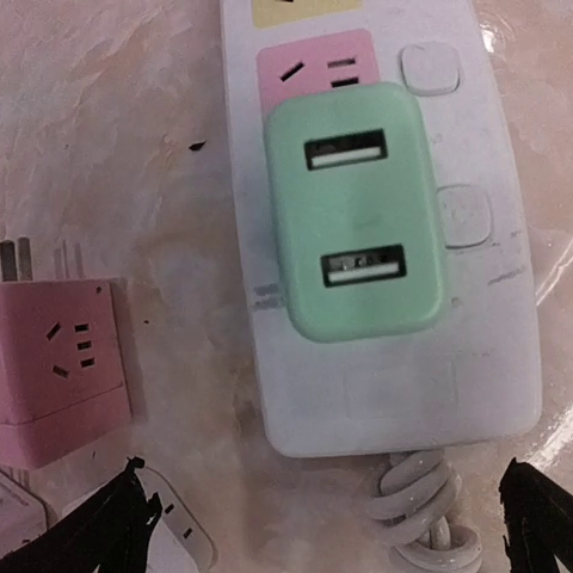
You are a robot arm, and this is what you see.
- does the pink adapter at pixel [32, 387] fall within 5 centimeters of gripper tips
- No
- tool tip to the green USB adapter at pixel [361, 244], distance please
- That's about 0.066 meters.
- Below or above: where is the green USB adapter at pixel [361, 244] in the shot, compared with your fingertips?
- In the shot, the green USB adapter at pixel [361, 244] is above the fingertips.
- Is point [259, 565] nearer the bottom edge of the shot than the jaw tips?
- Yes.
